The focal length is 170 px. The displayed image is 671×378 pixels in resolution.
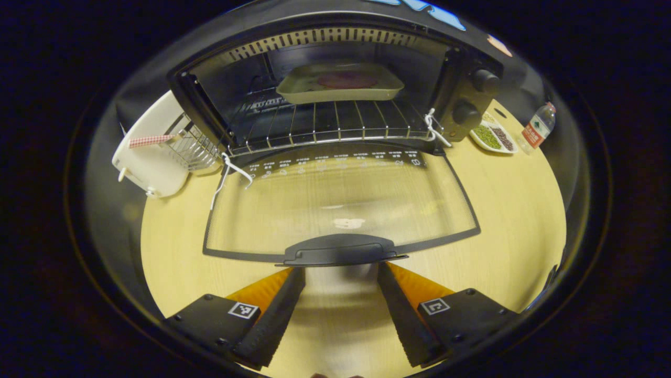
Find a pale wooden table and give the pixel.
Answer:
(498,210)

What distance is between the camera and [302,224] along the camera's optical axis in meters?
0.172

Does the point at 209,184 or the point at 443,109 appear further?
the point at 209,184

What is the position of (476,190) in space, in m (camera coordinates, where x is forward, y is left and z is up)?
(0.174, -0.198, 0.004)

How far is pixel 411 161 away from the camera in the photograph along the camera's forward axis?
0.199m

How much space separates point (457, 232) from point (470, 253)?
0.118 feet

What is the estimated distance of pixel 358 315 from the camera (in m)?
0.121

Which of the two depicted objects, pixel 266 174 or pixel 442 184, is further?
pixel 266 174

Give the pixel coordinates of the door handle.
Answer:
(339, 250)

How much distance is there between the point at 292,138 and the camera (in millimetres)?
178

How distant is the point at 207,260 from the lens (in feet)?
0.509

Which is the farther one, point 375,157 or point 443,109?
point 375,157

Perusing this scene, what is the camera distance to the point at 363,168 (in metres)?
0.199

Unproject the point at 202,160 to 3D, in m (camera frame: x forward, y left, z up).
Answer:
(0.189, 0.202, 0.055)

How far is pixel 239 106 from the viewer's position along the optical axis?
0.182 metres

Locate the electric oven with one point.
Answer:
(335, 89)

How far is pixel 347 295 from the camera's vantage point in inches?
5.25

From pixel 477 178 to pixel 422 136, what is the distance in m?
0.119

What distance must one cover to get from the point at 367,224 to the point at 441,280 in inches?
4.42

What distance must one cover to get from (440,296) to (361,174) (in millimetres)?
164
